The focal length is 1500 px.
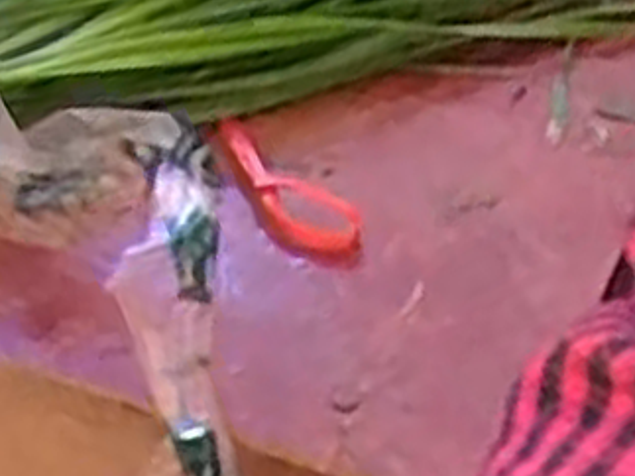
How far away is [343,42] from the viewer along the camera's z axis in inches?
19.40

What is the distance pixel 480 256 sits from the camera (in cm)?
41.1

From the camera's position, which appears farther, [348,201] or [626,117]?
[626,117]

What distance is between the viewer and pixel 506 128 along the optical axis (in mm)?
471

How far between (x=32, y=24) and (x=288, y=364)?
0.144 metres

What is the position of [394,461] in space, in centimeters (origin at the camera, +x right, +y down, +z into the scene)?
(1.8, 5.2, 35.3)

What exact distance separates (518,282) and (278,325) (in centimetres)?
6.7

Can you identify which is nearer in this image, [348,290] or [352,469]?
[352,469]

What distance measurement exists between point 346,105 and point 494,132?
48mm

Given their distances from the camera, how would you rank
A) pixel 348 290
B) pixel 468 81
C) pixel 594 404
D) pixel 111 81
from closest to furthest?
pixel 594 404 → pixel 348 290 → pixel 111 81 → pixel 468 81

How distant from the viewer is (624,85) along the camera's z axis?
1.612 feet

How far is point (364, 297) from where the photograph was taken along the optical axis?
1.304ft

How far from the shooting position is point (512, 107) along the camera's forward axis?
0.483 m

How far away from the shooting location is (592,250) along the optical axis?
1.344ft

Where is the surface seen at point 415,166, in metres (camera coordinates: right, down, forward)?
(0.030, -0.022, 0.453)

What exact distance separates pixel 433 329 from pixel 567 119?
0.372 ft

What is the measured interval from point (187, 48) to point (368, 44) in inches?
2.57

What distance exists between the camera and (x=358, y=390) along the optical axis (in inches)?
14.54

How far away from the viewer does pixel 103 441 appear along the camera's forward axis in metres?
0.384

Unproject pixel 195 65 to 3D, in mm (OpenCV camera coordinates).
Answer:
(-38, -53, 461)

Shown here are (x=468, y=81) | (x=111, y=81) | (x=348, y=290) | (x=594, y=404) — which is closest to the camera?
(x=594, y=404)

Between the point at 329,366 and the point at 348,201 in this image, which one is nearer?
the point at 329,366

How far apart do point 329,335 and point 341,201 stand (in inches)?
2.29
